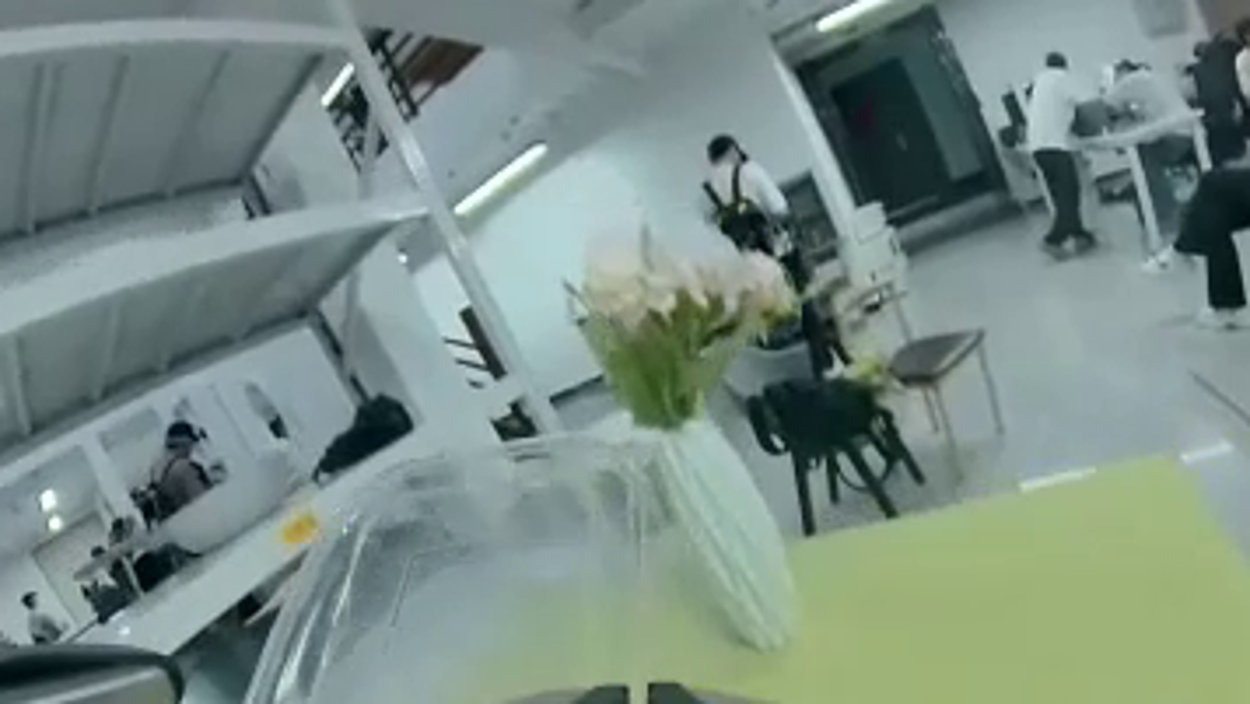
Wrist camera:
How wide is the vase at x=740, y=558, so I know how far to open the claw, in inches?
Approximately 2.7 inches.
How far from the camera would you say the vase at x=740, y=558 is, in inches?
About 15.9 inches.
